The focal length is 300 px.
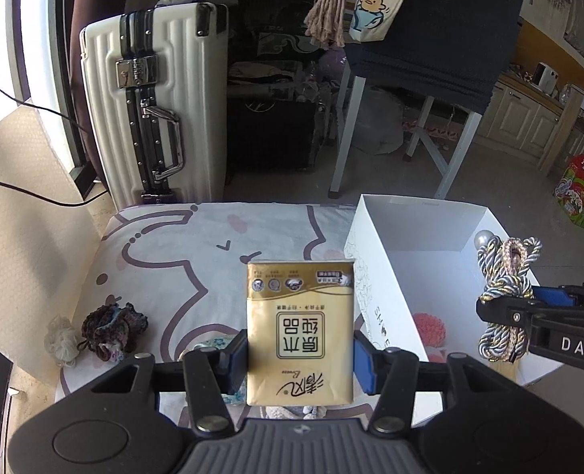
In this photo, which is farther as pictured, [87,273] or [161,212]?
[161,212]

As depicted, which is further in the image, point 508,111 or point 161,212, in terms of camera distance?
point 508,111

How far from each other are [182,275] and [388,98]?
1.071m

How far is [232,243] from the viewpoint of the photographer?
476mm

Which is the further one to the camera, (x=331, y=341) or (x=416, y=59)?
(x=416, y=59)

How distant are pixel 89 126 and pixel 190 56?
317 millimetres

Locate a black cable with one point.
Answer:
[39,107]

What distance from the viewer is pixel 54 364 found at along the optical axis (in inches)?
11.68

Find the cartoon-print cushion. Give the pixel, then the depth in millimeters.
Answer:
[181, 263], 441 millimeters

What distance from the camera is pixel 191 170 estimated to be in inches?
20.61

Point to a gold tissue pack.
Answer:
[301,327]

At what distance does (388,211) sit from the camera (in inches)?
16.43

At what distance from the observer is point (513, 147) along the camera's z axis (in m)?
1.341

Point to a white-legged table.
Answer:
(349, 136)

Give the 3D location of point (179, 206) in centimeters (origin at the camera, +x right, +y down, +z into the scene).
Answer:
(-21.2, -5.9, 53.4)

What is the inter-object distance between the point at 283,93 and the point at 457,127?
0.775m

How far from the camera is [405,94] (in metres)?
1.132

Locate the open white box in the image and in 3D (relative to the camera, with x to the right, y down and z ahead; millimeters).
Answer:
[422,231], at (212, -11, 452)

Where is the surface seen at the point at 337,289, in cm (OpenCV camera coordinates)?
(2.0, 2.3, 12.6)

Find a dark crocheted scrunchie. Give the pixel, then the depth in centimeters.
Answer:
[113,329], 29.7 centimeters

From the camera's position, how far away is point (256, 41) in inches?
44.14

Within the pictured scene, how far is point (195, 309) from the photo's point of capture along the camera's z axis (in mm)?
383

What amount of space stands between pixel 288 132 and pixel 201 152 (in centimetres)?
42.0
